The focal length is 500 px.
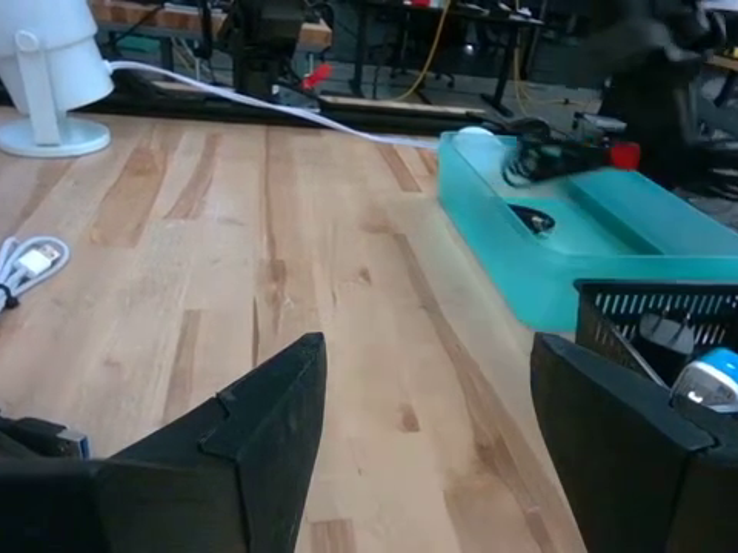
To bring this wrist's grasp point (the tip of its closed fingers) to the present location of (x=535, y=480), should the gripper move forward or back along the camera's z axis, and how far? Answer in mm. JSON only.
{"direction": "forward", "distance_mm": 141}

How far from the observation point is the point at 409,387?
294mm

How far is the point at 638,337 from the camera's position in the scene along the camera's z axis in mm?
299

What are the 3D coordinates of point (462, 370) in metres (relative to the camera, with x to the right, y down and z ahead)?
(0.058, 0.059, 0.312)

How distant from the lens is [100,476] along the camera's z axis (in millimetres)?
35

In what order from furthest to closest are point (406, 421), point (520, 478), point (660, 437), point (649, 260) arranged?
point (649, 260)
point (406, 421)
point (520, 478)
point (660, 437)

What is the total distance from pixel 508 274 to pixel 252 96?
447 millimetres

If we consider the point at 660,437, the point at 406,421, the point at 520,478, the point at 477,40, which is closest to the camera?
the point at 660,437

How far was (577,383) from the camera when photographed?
85 millimetres

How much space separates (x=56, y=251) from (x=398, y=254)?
0.823 ft

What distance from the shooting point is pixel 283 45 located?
64.6 cm

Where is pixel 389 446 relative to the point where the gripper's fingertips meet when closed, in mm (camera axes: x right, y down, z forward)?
(-4, 70, 149)

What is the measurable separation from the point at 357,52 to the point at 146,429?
428.5 cm

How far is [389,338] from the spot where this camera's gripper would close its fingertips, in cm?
22.2

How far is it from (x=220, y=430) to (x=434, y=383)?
246mm

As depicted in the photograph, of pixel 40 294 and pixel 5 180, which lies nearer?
pixel 40 294

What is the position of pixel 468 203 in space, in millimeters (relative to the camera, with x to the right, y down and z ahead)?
(90, -66, 448)

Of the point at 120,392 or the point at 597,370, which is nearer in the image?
the point at 597,370

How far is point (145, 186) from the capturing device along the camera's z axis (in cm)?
47.1

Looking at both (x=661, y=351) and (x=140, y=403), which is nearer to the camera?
(x=140, y=403)

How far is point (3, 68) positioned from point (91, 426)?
393 mm

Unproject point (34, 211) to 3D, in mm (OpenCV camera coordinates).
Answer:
(-270, -53, 413)

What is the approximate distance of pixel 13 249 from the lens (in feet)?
1.106

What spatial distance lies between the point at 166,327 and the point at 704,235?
0.419 meters

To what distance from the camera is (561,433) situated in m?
0.090

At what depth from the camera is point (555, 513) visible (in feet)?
0.771

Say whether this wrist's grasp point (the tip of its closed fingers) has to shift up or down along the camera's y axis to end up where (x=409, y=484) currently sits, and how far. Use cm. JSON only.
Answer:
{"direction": "down", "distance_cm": 8.2}
